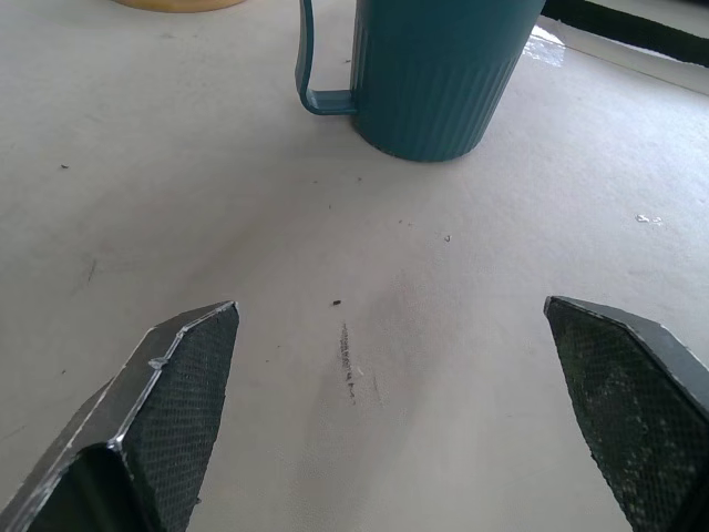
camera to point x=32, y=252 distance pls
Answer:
16.2 cm.
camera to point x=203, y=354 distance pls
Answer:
8.1 cm.
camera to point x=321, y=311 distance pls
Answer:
15.6 cm.
